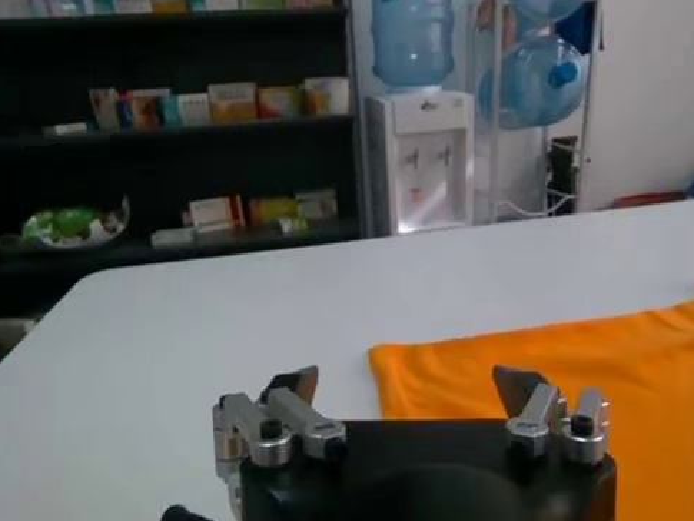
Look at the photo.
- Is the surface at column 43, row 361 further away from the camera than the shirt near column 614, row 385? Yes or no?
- Yes
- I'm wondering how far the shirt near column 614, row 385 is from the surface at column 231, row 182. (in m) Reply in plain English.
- roughly 1.666 m
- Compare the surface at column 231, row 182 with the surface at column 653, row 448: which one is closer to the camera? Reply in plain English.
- The surface at column 653, row 448, I think.
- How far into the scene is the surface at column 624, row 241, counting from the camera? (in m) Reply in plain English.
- It's roughly 0.517 m from the lens.
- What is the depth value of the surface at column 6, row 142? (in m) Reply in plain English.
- Looks like 1.485 m.
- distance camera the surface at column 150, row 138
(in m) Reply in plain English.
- 1.613 m, roughly.
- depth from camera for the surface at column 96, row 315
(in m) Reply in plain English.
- Roughly 0.477 m from the viewpoint.
